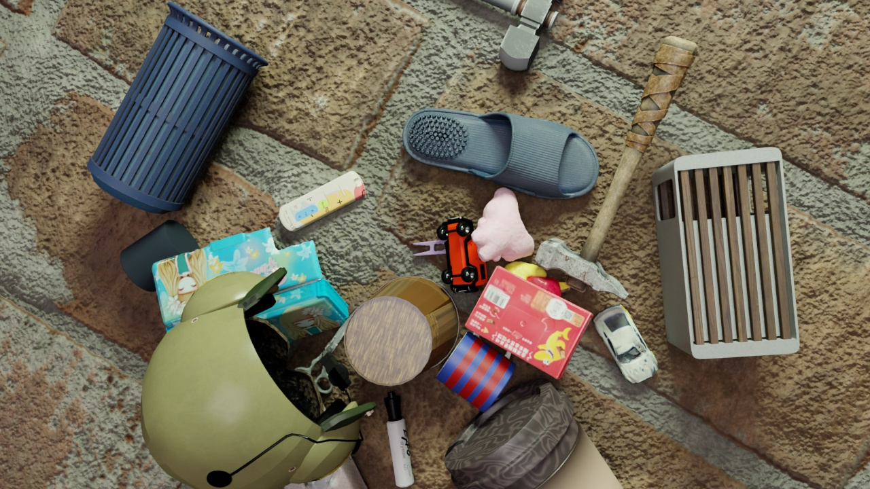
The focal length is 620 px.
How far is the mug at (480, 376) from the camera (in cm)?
81.3
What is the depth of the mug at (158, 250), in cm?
87.0
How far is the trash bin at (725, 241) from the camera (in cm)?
74.9
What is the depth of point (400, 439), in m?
0.833
